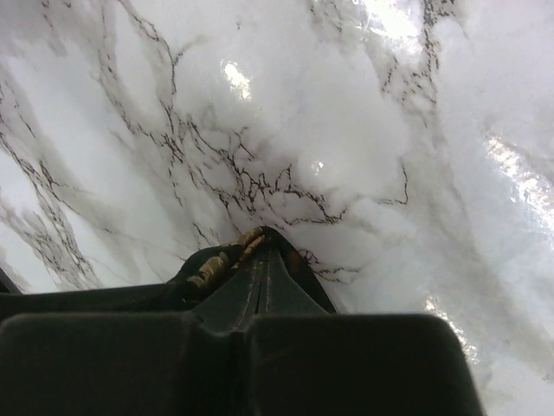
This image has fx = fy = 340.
Which is at a greater distance from the camera, the point at (311, 189) or the point at (439, 117)?
the point at (311, 189)
In the actual world, the point at (364, 261) is how far from the point at (439, 117)?
6.2cm
Could you estimate how far the point at (364, 261) is from the camera?
14.2cm
I'd like to know how much farther the point at (57, 32) is than the point at (506, 311) from where the camera is.
3.2cm
